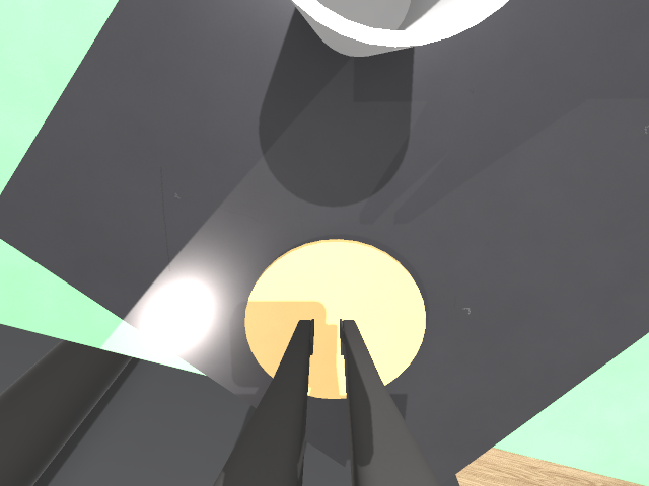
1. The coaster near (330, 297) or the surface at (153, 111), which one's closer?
The surface at (153, 111), I think.
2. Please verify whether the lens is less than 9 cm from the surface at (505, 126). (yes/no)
No.
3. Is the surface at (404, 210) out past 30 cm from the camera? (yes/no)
No.
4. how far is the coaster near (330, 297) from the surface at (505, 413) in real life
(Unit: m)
It's about 0.136 m.
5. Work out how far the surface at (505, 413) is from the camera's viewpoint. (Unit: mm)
Depth: 226 mm.
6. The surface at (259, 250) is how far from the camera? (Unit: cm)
About 18.9 cm from the camera.
